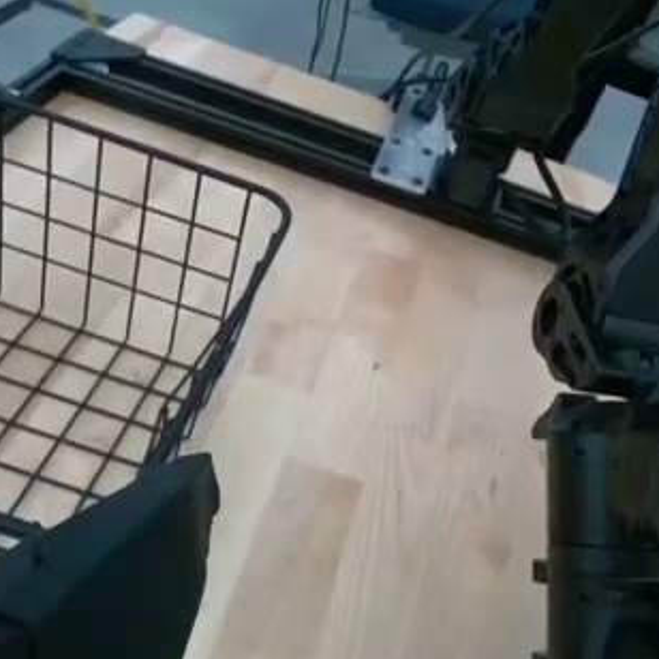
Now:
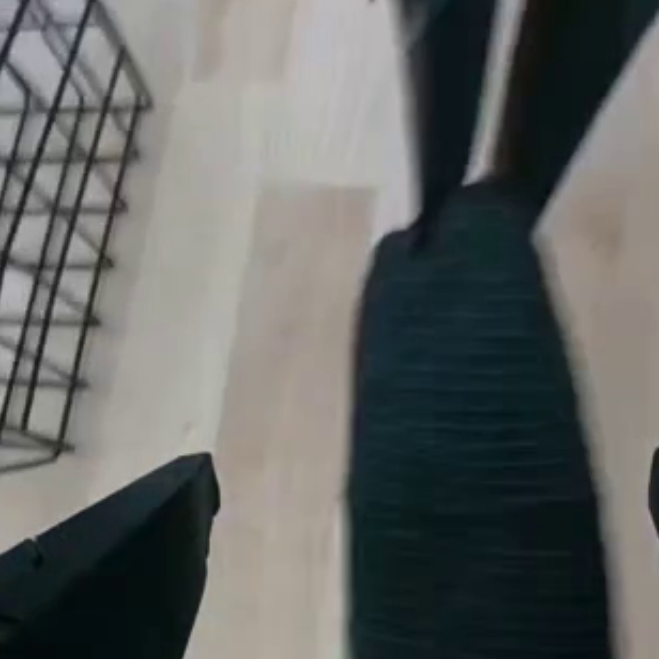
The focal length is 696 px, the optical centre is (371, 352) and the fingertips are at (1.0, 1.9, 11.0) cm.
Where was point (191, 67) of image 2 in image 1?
[249, 364]
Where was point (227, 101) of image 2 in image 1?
[270, 395]
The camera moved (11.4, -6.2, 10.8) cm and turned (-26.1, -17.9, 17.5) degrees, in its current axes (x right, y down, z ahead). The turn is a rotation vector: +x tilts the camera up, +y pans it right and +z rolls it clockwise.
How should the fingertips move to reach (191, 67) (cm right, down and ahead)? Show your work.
Same point in image 1: (249, 364)
Lens distortion: small
With the camera's turn undone = (249, 364) rotated by (26.1, 17.9, -17.5) degrees = (425, 35)
Parallax in x = 425 − 191 = 234 px
Pixels from centre = 425 − 371 = 54 px
Depth = (focal length × move right − pixels from centre × move ahead) / parallax = (696 × 11.4 − 54 × 10.8) / 234 = (7934.4 − 583.2) / 234 = 7351.2 / 234 = 31.4 cm
Right of the camera = (x − centre x) × depth / focal length = (191 − 371) × 31.4 / 696 = -8.1 cm
Down from the camera = (y − centre y) × depth / focal length = (67 − 352) × 31.4 / 696 = -12.9 cm
From the fingertips = (right, down, depth) − fingertips = (-8.1, -12.9, 31.4) − (1.0, 1.9, 11.0) = (-9.1, -14.8, 20.4) cm
Between the fingers? no
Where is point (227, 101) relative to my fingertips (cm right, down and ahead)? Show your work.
Same point in image 1: (270, 395)
Lens distortion: small
With the camera's turn undone = (270, 395) rotated by (26.1, 17.9, -17.5) degrees = (457, 61)
Parallax in x = 457 − 227 = 230 px
Pixels from centre = 457 − 371 = 86 px
Depth = (focal length × move right − pixels from centre × move ahead) / parallax = (696 × 11.4 − 86 × 10.8) / 230 = (7934.4 − 928.8) / 230 = 7005.6 / 230 = 30.5 cm
Right of the camera = (x − centre x) × depth / focal length = (227 − 371) × 30.5 / 696 = -6.3 cm
Down from the camera = (y − centre y) × depth / focal length = (101 − 352) × 30.5 / 696 = -11.0 cm
From the fingertips = (right, down, depth) − fingertips = (-6.3, -11.0, 30.5) − (1.0, 1.9, 11.0) = (-7.3, -12.9, 19.5) cm
Between the fingers? no
